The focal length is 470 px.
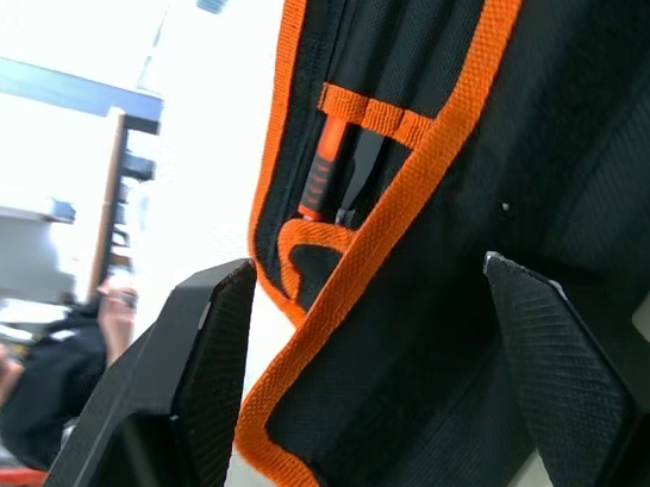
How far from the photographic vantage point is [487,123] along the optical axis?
10.2cm

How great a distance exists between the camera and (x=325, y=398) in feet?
0.400

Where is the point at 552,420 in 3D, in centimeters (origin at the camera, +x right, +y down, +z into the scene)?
(3.6, 2.8, 7.4)

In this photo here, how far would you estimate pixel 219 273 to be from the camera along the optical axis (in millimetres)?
89

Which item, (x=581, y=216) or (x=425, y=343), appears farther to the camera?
(x=425, y=343)

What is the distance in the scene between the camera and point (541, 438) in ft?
0.253

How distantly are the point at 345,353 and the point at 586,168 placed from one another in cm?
6.9

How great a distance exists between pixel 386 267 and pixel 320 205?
0.051 m

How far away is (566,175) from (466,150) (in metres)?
0.022

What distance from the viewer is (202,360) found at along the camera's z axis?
6.6cm

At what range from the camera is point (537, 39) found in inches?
3.61

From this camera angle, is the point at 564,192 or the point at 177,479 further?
the point at 564,192

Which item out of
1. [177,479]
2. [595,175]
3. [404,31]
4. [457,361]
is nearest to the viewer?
[177,479]

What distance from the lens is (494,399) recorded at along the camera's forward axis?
0.337 feet

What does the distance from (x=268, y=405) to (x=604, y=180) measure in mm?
93

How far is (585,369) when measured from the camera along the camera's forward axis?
0.066 metres

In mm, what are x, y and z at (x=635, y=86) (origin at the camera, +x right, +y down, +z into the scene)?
(56, -28, 83)

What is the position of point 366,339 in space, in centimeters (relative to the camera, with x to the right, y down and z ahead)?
(1.0, 2.4, 11.8)

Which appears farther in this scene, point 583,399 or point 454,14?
point 454,14

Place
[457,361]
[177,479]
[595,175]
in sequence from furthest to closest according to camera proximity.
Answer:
[457,361] > [595,175] > [177,479]

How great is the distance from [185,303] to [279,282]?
0.375 feet

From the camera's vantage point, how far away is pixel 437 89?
0.120 metres

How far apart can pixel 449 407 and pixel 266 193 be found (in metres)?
0.107
